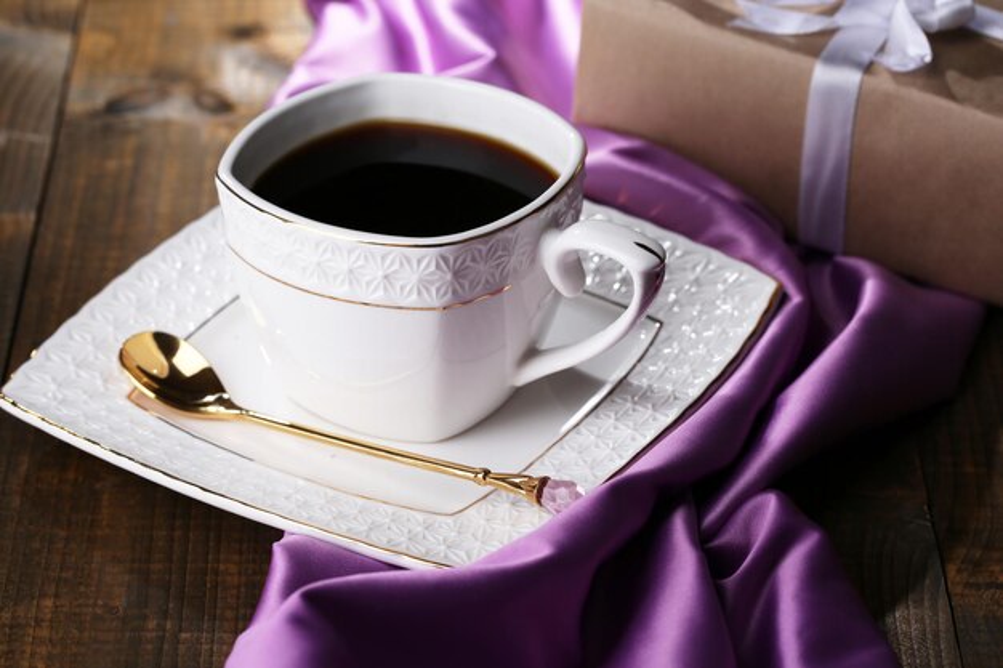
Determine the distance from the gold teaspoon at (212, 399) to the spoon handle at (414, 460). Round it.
6 centimeters

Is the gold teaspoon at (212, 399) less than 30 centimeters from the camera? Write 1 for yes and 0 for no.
0

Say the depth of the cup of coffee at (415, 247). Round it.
49 centimeters

